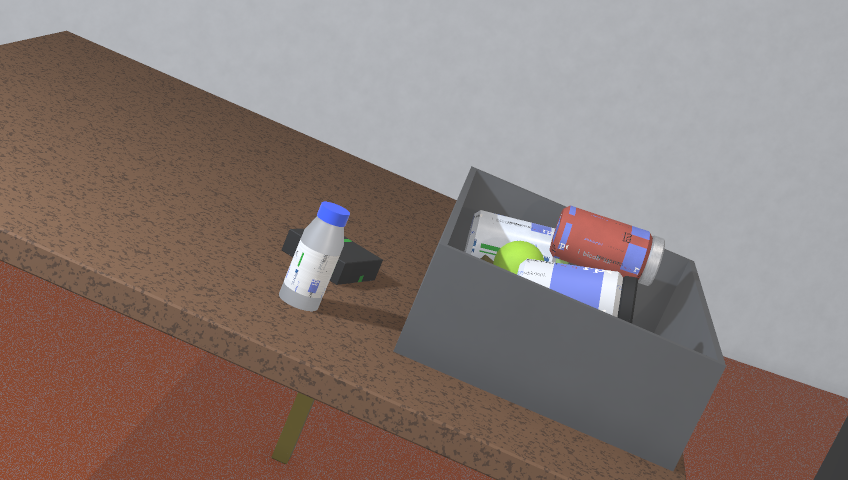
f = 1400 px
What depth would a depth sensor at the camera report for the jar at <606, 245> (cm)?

159

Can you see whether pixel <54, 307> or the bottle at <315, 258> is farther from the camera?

pixel <54, 307>

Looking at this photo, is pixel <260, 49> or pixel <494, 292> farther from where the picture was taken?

pixel <260, 49>

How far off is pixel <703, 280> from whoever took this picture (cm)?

540

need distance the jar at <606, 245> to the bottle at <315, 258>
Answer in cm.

38

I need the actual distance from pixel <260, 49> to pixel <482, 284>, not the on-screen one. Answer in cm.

361

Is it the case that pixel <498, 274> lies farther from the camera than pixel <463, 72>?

no

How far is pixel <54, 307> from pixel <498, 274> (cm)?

236

